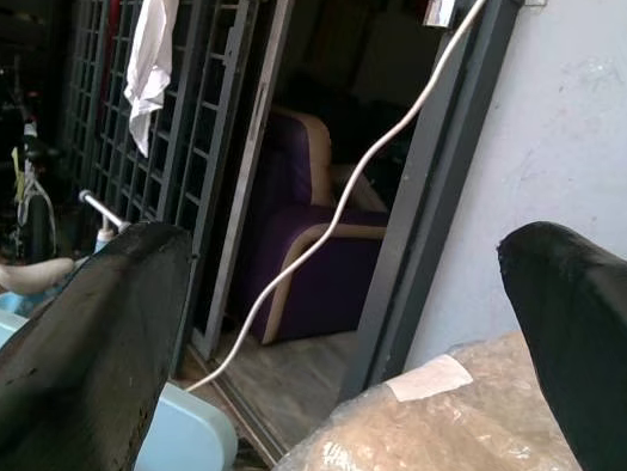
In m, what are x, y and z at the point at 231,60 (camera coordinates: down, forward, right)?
(-0.499, 1.349, -0.236)

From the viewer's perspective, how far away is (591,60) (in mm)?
628

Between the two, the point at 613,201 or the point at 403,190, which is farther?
the point at 403,190

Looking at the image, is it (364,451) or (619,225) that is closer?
(364,451)

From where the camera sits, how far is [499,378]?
0.681 ft

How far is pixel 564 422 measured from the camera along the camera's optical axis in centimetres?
8.3

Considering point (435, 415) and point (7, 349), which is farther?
point (435, 415)

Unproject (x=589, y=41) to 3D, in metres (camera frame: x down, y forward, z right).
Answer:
(-0.259, 0.630, 0.368)

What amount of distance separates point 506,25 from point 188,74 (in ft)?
3.24

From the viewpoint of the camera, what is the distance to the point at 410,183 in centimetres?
77.7

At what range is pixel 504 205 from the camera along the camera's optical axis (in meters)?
0.72

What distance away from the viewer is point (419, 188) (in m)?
0.76

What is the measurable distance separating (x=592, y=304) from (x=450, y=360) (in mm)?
159

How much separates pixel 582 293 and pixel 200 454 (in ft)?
1.46

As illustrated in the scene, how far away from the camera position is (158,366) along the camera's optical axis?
0.267 ft

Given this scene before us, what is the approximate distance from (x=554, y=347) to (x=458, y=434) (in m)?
0.11

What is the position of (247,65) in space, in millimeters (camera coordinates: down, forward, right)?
(-507, 1410, -196)

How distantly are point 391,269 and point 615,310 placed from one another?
74.9 cm

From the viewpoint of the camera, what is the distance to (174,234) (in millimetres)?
94

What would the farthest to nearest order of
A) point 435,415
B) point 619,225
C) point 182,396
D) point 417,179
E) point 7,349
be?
point 417,179
point 619,225
point 182,396
point 435,415
point 7,349

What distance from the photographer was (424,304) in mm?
828

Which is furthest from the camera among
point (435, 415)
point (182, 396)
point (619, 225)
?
point (619, 225)
